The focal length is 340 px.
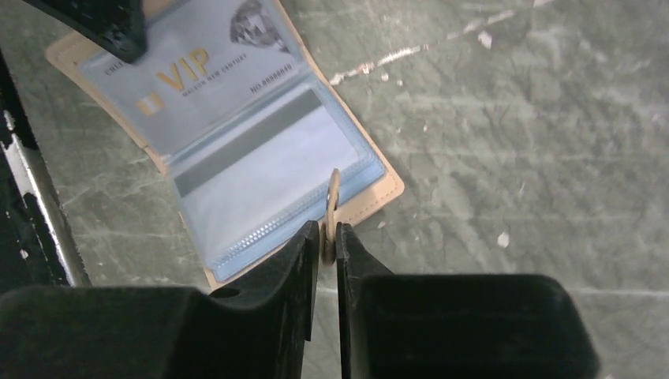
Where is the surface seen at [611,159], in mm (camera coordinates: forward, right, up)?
(190, 153, 16)

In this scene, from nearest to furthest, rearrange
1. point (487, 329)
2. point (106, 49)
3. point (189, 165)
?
point (487, 329) → point (106, 49) → point (189, 165)

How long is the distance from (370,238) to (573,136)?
127mm

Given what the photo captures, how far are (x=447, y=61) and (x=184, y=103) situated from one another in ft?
0.470

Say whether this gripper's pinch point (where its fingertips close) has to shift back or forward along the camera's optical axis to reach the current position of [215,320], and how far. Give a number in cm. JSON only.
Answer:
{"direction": "back", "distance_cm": 11.0}

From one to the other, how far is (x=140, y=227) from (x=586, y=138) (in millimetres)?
254

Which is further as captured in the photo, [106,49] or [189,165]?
[189,165]

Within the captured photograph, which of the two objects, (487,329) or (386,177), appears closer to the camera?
(487,329)

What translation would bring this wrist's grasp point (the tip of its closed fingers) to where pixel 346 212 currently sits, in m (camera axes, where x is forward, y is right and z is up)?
(0.030, 0.009, 0.006)

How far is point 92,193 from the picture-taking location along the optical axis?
0.620ft

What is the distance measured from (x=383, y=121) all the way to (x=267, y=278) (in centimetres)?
12.8

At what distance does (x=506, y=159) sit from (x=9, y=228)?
0.278 metres

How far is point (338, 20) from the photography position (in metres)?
0.190

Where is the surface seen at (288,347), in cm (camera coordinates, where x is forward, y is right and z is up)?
(6.7, -1.0, -3.1)

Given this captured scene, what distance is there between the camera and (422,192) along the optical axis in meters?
0.190

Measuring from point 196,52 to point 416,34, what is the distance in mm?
117

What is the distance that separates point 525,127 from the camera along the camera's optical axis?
190 millimetres

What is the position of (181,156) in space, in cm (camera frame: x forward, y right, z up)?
(18.2, -8.5, 1.7)

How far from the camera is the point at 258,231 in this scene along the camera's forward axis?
0.543 ft

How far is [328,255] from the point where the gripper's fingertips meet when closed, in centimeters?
1.5

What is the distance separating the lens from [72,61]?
15.4 centimetres

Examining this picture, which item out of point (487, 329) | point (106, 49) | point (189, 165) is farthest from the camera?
point (189, 165)

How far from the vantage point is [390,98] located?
0.190 m

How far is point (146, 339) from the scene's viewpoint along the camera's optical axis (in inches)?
1.19

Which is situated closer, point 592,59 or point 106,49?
point 106,49

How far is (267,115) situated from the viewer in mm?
180

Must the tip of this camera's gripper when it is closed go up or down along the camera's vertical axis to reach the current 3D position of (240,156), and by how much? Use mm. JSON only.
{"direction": "up", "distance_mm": 35}
